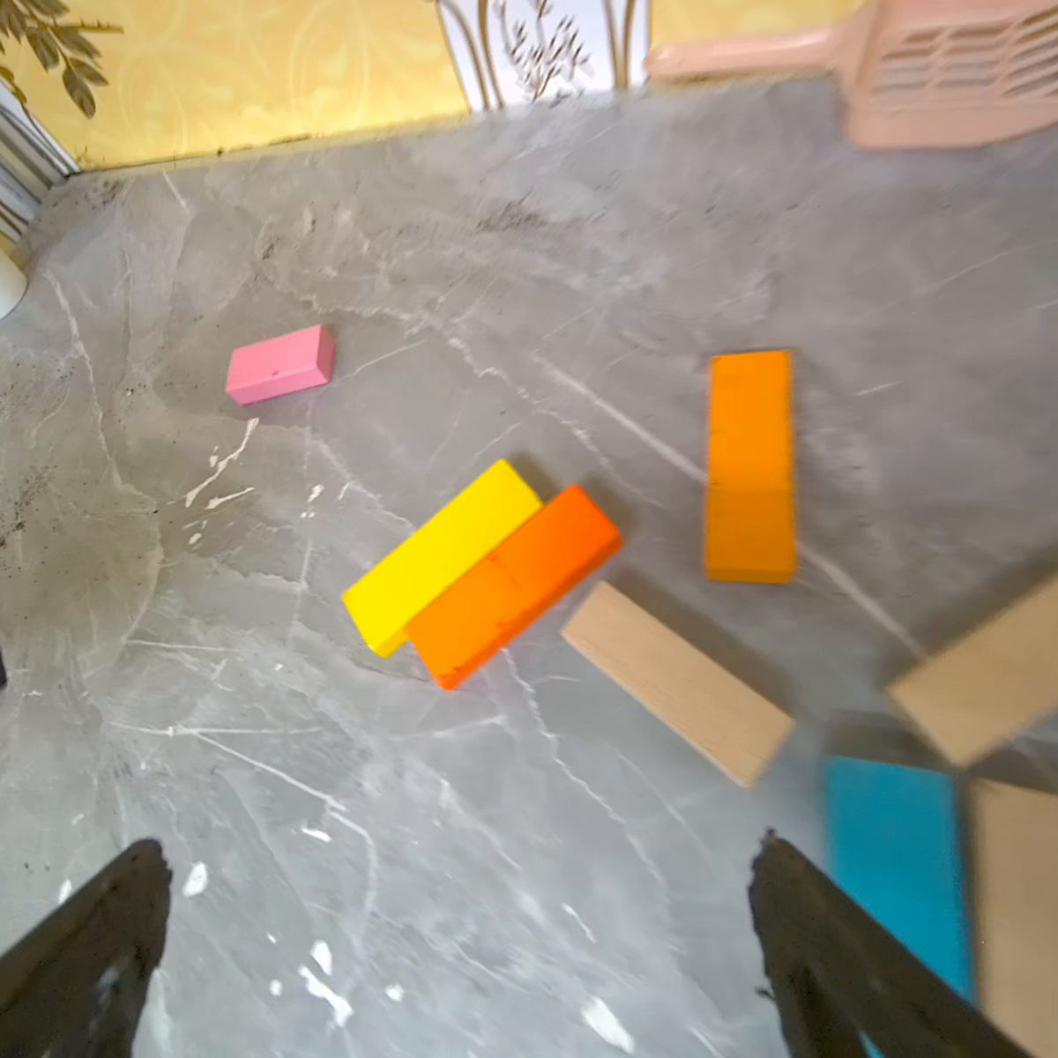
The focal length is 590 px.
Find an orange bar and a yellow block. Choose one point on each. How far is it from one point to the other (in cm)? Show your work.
Orange bar: pixel (568, 538), depth ≈ 23.2 cm
Yellow block: pixel (497, 501), depth ≈ 24.8 cm
Gap in the image plane ≈ 3.0 cm
Depth gap = 24.8 - 23.2 = 1.6 cm
Distance = √(gap in the image plane² + depth gap²) = √(3.0² + 1.6²) = 3.4 cm
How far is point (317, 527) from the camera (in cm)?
29.7
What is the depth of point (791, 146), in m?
0.30
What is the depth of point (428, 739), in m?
0.24
